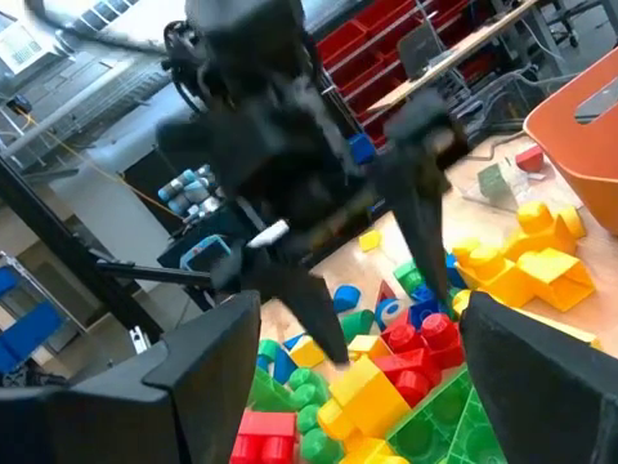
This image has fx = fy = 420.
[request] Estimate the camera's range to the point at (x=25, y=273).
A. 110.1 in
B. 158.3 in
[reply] B
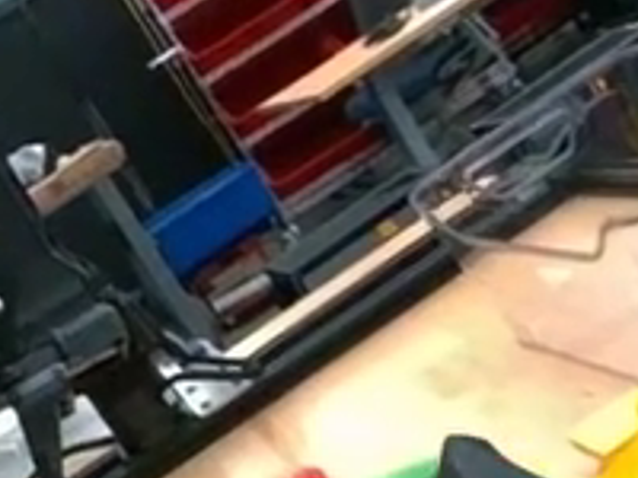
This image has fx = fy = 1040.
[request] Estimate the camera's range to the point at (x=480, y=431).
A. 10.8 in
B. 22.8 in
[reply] B
